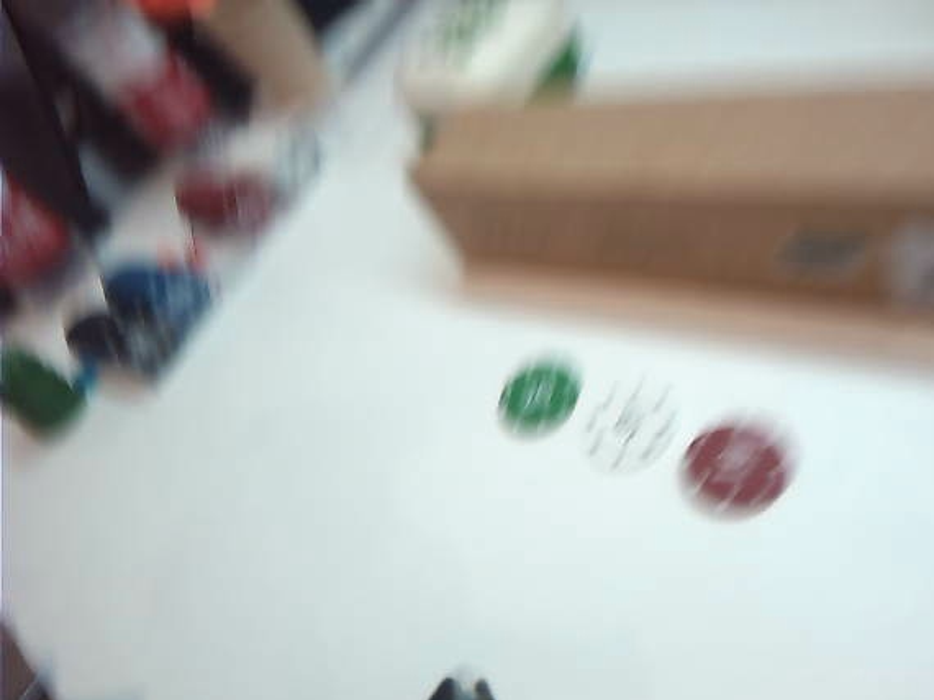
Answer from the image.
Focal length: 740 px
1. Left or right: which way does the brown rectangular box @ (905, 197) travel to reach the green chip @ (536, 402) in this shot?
left
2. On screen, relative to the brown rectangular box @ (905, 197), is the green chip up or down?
down
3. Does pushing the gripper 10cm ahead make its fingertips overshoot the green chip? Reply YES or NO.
NO.
